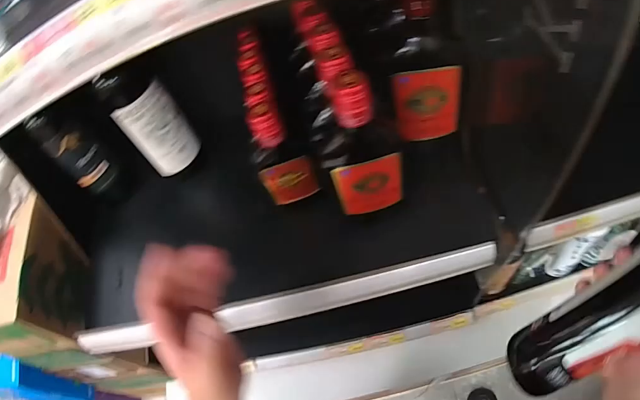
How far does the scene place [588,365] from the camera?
24.2cm

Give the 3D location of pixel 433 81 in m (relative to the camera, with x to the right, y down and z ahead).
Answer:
(0.114, -0.122, 0.372)

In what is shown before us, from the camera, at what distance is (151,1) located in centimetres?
11.9

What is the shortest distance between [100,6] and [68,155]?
0.415m

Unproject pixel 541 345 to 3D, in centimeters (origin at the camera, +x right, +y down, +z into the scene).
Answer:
(19.1, 12.2, 27.8)

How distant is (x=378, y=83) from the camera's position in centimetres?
38.5

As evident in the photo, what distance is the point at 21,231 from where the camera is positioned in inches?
16.28

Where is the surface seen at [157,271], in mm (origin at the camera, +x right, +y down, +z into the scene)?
(-120, 50, 266)

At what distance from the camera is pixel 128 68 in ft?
1.322

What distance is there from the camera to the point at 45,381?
544mm

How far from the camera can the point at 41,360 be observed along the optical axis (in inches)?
18.39

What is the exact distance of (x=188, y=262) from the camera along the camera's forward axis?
0.924ft

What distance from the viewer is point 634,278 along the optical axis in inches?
8.66
